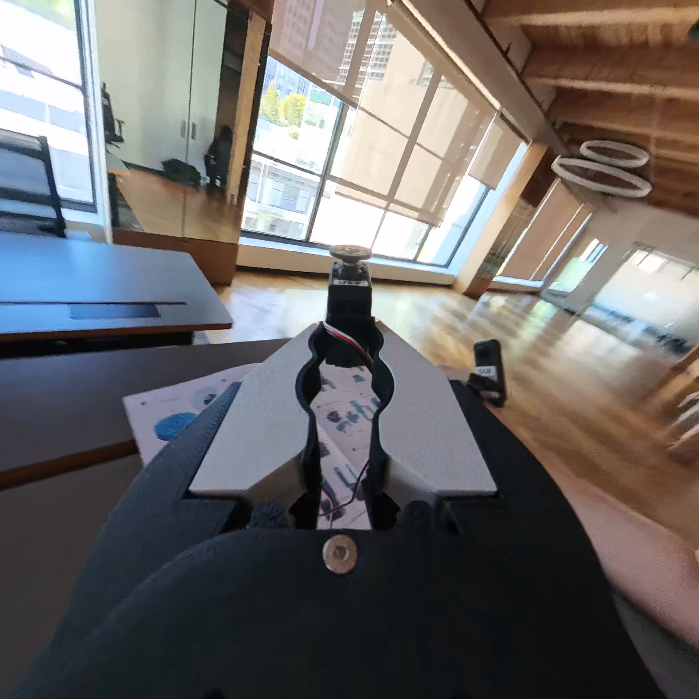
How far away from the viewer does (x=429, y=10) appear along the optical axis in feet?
9.202

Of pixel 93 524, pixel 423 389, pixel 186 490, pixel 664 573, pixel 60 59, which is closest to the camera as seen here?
pixel 186 490

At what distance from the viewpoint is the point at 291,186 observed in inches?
135.72

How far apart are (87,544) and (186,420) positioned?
136 millimetres

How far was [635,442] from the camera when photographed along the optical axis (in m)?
3.214

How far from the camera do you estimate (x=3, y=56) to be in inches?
74.04

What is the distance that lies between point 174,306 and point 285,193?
9.088 ft

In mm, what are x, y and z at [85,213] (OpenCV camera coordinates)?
(-2204, -1131, 2447)

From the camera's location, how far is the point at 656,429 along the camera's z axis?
3.748m

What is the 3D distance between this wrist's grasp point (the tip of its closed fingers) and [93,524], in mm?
285

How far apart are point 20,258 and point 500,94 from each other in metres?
5.191

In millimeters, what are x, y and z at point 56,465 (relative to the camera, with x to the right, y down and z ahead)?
(-277, 109, 277)

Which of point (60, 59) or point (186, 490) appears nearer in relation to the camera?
point (186, 490)

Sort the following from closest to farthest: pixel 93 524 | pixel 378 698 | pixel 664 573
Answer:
1. pixel 378 698
2. pixel 93 524
3. pixel 664 573

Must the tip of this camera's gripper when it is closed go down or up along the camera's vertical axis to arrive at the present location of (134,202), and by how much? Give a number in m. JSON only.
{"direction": "up", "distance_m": 1.066}

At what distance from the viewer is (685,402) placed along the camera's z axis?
14.821 ft

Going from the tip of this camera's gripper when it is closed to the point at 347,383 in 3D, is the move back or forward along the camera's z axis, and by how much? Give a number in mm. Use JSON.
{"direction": "forward", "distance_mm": 371}

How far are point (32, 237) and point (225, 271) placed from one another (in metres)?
1.593

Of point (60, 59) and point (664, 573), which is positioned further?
point (60, 59)

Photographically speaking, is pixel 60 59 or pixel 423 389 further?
pixel 60 59

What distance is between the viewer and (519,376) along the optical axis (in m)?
3.648

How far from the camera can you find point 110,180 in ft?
6.602

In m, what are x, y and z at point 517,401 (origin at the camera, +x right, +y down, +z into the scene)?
(1.753, 0.543, 3.067)

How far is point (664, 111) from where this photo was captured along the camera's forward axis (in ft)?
12.281

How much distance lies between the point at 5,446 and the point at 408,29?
4.484 metres

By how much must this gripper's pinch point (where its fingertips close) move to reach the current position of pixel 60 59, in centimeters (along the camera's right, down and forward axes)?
(-198.2, -197.5, 185.7)

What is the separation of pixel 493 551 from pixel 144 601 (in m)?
0.058
